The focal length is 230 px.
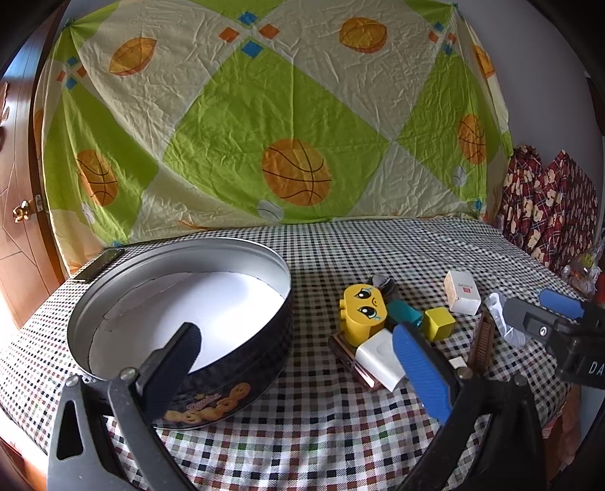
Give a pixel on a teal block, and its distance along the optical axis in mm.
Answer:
(407, 313), 215 mm

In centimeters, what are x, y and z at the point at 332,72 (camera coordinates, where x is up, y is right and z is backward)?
(41.1, 8.2, -38.5)

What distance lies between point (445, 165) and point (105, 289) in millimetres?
791

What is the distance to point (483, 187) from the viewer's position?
1.706 feet

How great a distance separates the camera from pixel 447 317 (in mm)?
208

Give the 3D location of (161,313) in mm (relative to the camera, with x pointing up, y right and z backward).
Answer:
(-74, -178, -265)

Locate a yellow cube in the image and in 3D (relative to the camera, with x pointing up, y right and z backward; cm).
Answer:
(438, 322), at (-6.8, 15.2, -20.5)

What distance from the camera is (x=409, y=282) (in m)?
0.320

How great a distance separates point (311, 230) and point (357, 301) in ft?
1.060

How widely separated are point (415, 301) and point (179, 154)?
0.530m

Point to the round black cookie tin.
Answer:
(181,321)

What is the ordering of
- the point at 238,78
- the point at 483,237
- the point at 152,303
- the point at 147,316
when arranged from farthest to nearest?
the point at 483,237, the point at 238,78, the point at 152,303, the point at 147,316

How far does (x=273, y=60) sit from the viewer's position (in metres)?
0.357

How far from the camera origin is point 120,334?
0.721ft

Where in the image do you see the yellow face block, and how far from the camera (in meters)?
[365,311], 0.198 meters

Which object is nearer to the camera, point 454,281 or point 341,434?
point 341,434

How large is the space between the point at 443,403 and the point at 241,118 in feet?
1.703

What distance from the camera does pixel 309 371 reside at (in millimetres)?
196

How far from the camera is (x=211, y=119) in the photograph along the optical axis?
40.0cm

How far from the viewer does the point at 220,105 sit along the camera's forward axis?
0.385 metres

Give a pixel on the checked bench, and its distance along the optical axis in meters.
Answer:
(378, 257), 0.394 meters

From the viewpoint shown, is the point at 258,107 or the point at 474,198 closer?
the point at 258,107
